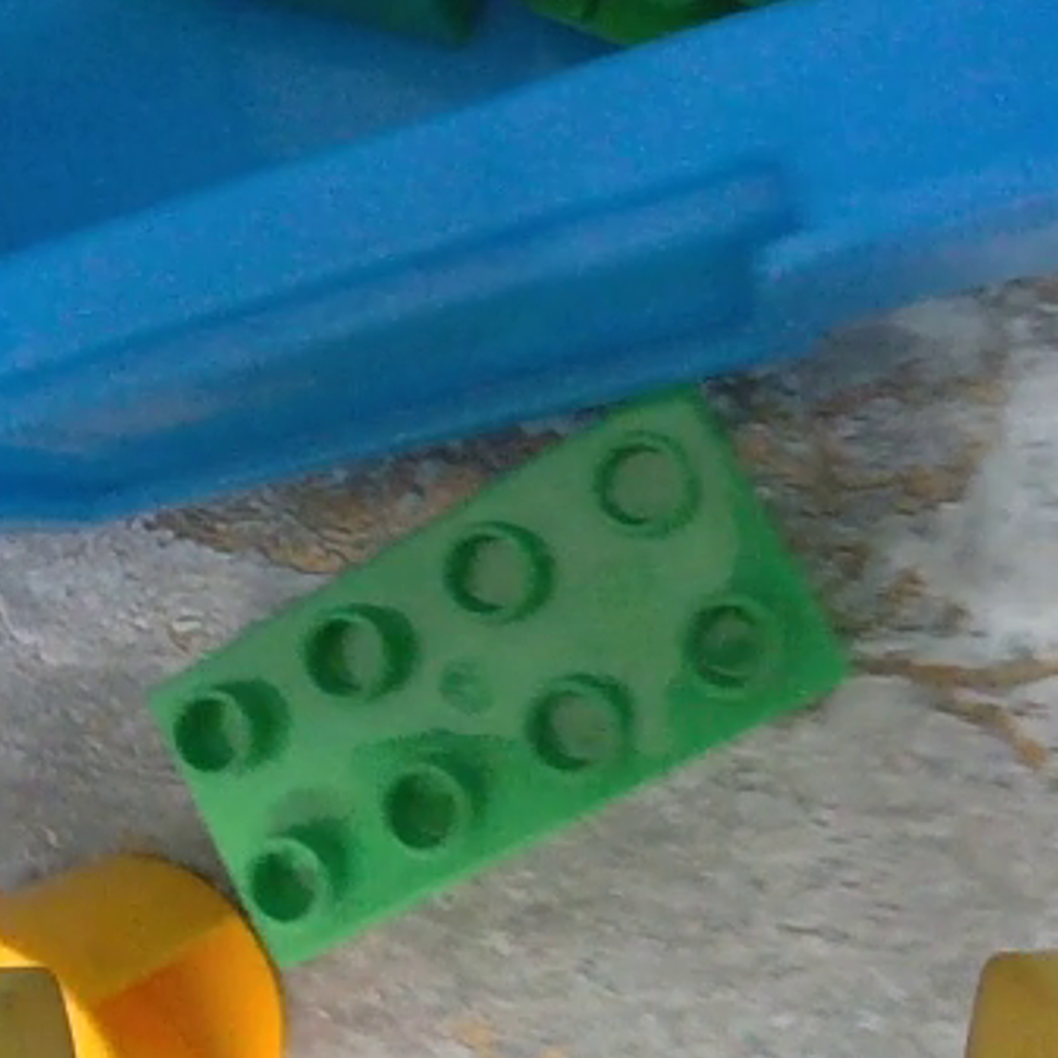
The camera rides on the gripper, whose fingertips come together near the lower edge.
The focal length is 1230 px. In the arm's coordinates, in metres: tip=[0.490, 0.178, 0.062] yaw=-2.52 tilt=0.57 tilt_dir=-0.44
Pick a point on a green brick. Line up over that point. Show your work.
Green brick: at (507, 670)
Spot straight below the gripper: (632, 904)
Error right in the picture ≈ -0.007 m
Error up in the picture ≈ 0.026 m
Picture right, in the arm's axes = (cos(yaw), sin(yaw)) = (cos(-2.52), sin(-2.52)) = (-0.813, -0.582)
Picture up, in the arm's axes = (-sin(yaw), cos(yaw)) = (0.582, -0.813)
Move = error right × picture right + error up × picture up = -0.007 × (-0.813, -0.582) + 0.026 × (0.582, -0.813) = (0.021, -0.017) m
Goal = tip + move = (0.490, 0.178) + (0.021, -0.017) = (0.511, 0.161) m
Length of the move = √(0.021² + (-0.017)²) = 0.027 m
Lined up already (within 0.02 m)? 0.027 ≥ 0.02, so no
